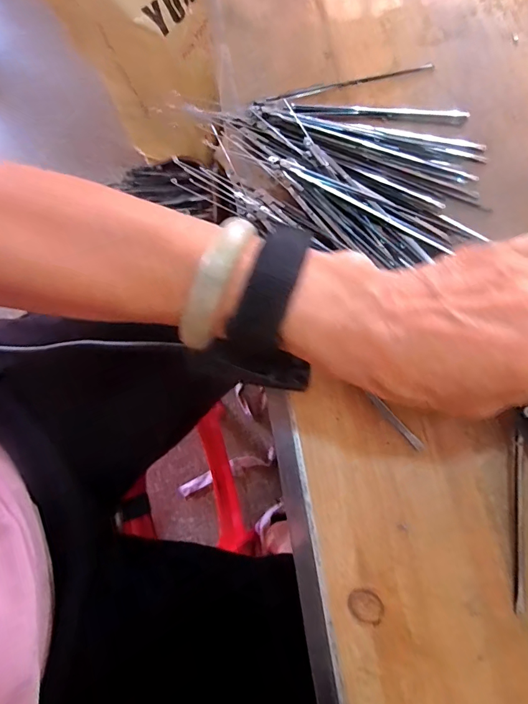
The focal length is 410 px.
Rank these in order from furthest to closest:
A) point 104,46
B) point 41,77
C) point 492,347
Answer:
point 41,77
point 104,46
point 492,347

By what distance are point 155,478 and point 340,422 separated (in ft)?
2.32

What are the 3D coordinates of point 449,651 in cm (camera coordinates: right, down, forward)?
(10.7, 16.4, 25.1)

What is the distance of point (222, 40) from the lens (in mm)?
367

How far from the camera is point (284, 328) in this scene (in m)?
0.18

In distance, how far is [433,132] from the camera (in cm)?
31.1

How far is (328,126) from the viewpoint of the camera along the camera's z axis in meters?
0.31

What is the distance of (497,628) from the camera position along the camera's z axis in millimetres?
247

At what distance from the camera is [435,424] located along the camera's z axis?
0.881ft

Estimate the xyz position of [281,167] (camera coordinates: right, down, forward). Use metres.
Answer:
(0.015, -0.140, 0.288)

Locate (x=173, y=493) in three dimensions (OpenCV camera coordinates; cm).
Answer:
(-17.1, 27.0, 89.4)

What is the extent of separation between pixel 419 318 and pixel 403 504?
14.5 cm

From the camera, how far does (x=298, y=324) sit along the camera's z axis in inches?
7.17

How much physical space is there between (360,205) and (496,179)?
121 millimetres

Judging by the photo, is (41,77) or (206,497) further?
(41,77)

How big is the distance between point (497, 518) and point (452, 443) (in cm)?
4.8

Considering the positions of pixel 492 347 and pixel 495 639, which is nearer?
pixel 492 347

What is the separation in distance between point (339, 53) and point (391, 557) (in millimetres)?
405

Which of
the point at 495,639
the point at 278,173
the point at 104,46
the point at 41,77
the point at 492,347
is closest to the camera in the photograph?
the point at 492,347

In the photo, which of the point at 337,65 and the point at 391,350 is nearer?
the point at 391,350

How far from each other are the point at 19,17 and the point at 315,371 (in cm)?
174.1

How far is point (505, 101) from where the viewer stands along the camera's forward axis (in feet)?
1.01

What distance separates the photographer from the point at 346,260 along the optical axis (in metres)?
0.19
